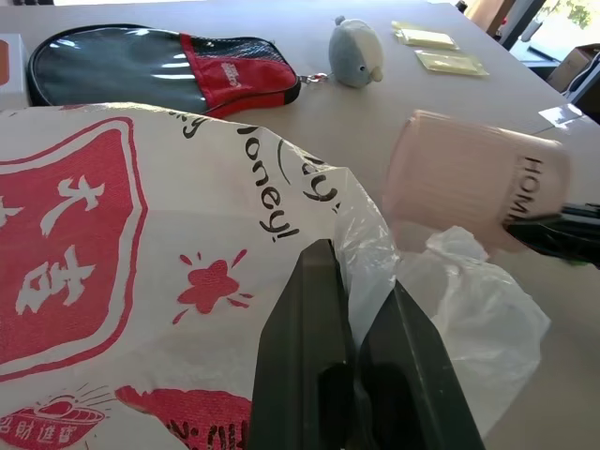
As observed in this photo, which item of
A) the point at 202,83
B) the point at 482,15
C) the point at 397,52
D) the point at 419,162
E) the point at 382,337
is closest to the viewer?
the point at 382,337

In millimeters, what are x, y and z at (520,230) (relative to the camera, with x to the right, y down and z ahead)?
(142, 4, 234)

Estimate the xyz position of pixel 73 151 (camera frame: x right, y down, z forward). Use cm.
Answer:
(-8.2, -2.7, 13.4)

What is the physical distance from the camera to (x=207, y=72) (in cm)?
40.3

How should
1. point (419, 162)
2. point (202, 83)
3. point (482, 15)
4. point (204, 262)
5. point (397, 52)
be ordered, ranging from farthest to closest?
point (482, 15) > point (397, 52) > point (202, 83) > point (419, 162) > point (204, 262)

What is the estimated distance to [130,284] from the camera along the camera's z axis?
0.13 metres

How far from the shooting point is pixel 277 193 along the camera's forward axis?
0.11 meters

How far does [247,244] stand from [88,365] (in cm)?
6.8

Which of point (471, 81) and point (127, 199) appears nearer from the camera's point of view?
point (127, 199)

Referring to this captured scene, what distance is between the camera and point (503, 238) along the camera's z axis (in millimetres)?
245

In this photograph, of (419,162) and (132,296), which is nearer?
(132,296)

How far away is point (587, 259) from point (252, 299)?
226 millimetres

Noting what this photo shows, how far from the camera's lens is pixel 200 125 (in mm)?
123

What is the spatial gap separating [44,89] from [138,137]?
0.28 meters

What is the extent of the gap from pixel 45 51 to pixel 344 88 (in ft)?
1.08

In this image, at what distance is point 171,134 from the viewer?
12.4 centimetres

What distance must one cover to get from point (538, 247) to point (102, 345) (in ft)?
0.81

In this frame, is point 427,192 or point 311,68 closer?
point 427,192

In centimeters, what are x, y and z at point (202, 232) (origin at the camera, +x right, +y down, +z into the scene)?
(-3.1, 0.3, 11.8)

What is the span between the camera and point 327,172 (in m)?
0.10

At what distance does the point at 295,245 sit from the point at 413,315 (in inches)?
1.89

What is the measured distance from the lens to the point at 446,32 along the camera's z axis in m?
0.68

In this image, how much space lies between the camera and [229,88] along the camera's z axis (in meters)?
0.40
